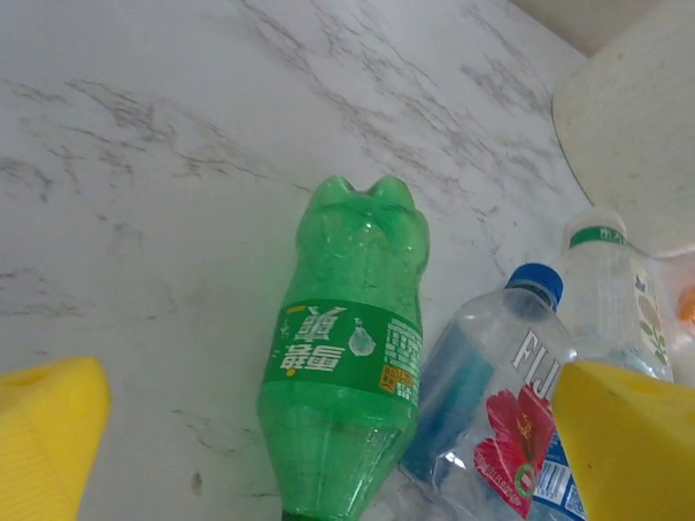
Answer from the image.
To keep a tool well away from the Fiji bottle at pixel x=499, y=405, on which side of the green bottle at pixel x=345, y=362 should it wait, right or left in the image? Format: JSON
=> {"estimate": "left"}
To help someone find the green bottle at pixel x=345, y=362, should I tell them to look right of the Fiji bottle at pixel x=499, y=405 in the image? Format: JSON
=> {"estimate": "no"}
